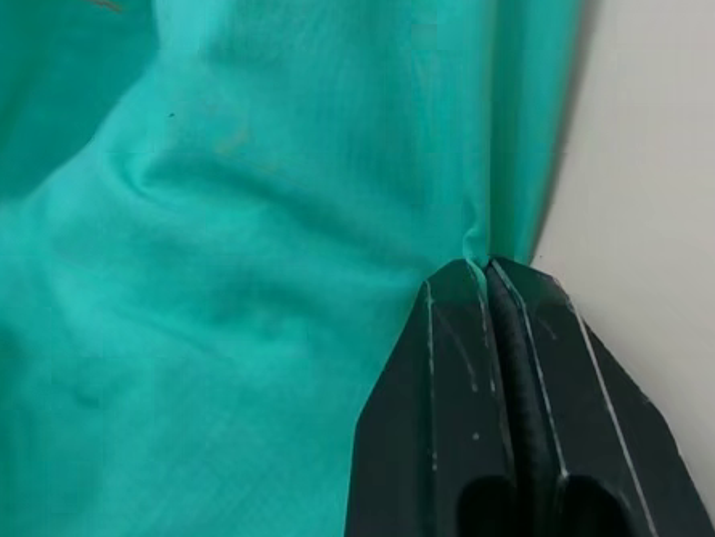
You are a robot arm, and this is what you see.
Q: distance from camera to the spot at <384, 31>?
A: Depth: 3.8 in.
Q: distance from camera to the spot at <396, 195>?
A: Depth: 3.9 in.
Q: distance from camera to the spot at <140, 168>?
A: Depth: 4.1 in.
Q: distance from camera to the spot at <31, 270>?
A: Depth: 4.5 in.
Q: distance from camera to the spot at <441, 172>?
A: Depth: 3.9 in.
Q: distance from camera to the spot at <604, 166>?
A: Depth: 3.7 in.
